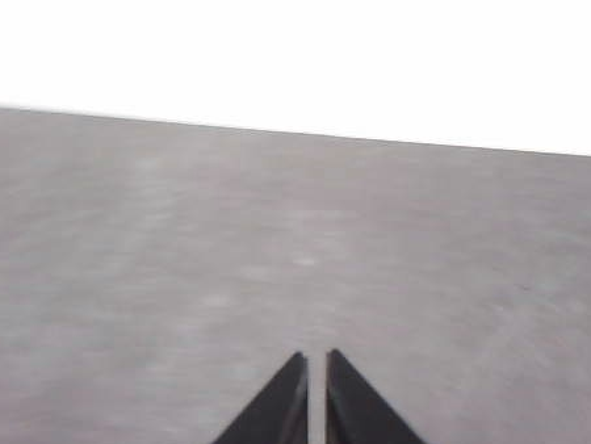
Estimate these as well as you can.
Q1. How much depth separates point [314, 296] from point [54, 111] (mm)? Roughly is fine. Number only.
A1. 293

Q2. Say the depth of point [50, 78]. I need it in mm. Roughly is fine. Number only.
A2. 761

Q3. Point [532, 63] is how far from the camera (mm)? Roughly is fine. Number only.
A3. 685

Q4. Hey, which is nearer the camera, point [482, 419] or point [166, 321]?
A4. point [482, 419]

